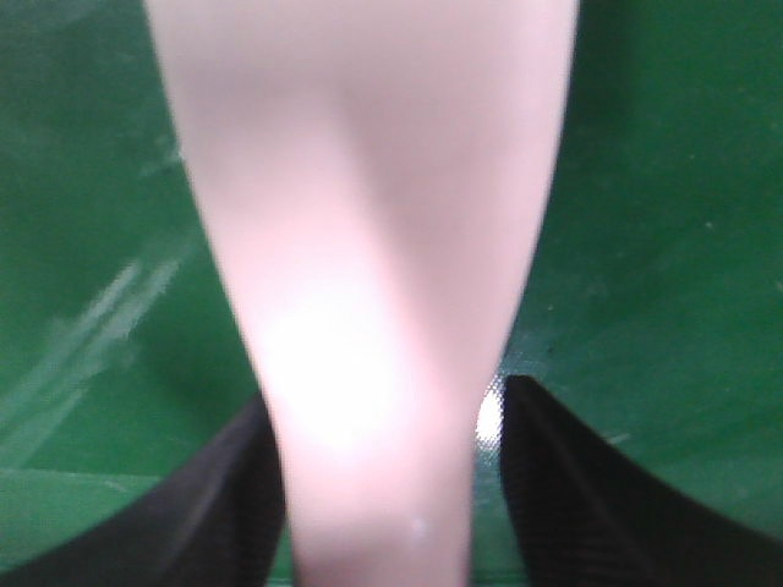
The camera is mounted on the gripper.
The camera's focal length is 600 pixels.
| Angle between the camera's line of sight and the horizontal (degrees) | 59 |
